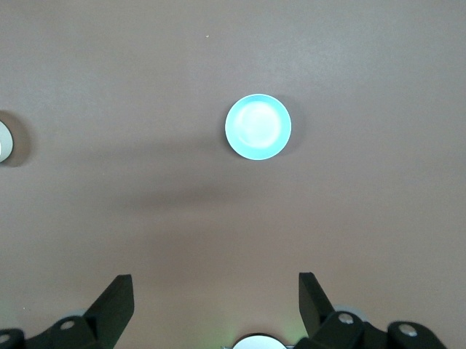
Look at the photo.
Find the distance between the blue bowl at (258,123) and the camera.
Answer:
0.549 meters
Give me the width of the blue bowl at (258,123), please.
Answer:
0.125 meters
